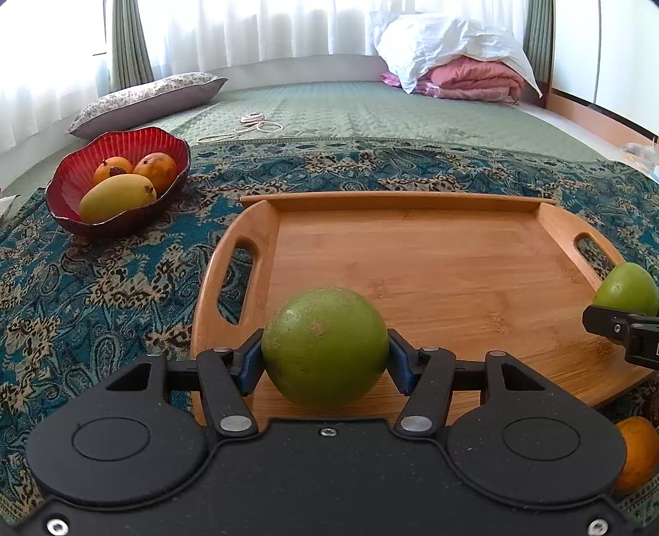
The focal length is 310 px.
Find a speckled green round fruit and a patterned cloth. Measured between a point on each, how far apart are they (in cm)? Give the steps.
Speckled green round fruit: at (325, 344), depth ≈ 11.3 cm
Patterned cloth: at (103, 289), depth ≈ 23.6 cm
Offset across the image ≈ 21.3 cm
Depth offset = 23.6 − 11.3 = 12.3 cm
Distance = √(offset across the image² + depth offset²) = √(21.3² + 12.3²) = 24.6 cm
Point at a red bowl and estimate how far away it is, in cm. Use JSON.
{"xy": [120, 144], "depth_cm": 38.0}
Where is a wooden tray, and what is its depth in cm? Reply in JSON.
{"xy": [433, 268], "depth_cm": 24.1}
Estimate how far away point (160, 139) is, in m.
0.397
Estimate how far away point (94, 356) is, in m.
0.179
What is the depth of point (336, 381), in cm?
11.2
